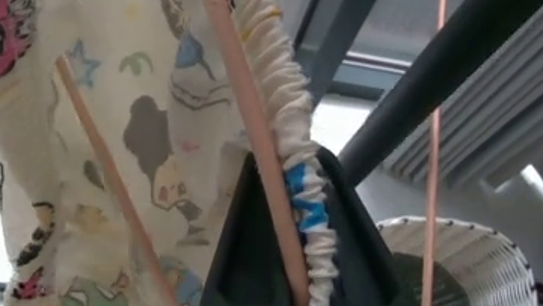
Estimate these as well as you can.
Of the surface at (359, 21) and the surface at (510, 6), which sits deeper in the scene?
surface at (359, 21)
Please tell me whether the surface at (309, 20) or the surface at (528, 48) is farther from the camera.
surface at (309, 20)
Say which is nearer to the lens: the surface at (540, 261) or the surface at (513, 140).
surface at (513, 140)
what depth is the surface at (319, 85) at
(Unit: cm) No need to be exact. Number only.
112
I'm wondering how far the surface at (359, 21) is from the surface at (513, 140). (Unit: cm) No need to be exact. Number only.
41
